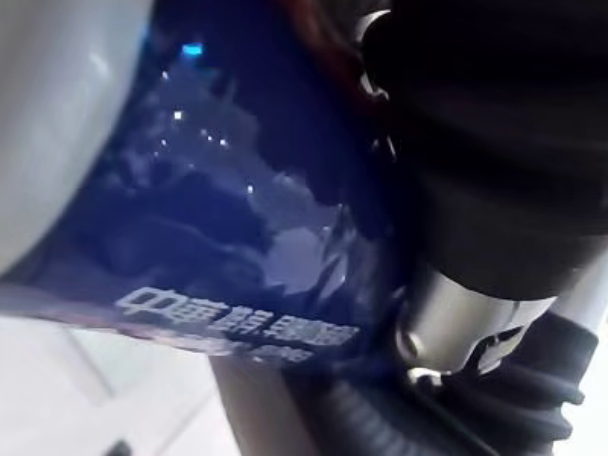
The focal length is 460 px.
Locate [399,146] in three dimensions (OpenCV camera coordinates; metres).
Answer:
(0.015, -0.012, 0.074)

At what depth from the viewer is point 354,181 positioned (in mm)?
69

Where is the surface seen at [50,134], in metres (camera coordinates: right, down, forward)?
(-0.024, -0.009, 0.043)

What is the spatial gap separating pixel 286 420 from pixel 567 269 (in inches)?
2.31

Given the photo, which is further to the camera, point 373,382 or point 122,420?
point 122,420

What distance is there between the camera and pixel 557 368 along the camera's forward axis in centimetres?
11.2

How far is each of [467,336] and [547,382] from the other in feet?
0.12

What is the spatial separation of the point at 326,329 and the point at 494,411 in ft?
0.18

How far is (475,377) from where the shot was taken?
10.6 cm

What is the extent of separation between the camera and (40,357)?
0.59m

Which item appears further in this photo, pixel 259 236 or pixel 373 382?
pixel 373 382

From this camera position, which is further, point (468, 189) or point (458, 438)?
point (458, 438)

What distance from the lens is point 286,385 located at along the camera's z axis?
9.2 centimetres

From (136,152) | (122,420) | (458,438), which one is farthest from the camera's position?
(122,420)

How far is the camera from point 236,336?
72mm

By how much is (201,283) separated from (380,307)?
0.04 metres

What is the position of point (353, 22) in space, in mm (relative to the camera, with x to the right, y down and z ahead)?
(9, -37, 88)

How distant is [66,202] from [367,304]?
55 millimetres

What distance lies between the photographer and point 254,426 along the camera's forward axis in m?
0.10

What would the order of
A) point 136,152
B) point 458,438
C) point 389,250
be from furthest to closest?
point 458,438
point 389,250
point 136,152

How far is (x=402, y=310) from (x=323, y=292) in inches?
0.94

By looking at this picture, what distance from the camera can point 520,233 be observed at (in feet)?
0.22

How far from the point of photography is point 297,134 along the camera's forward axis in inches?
2.27
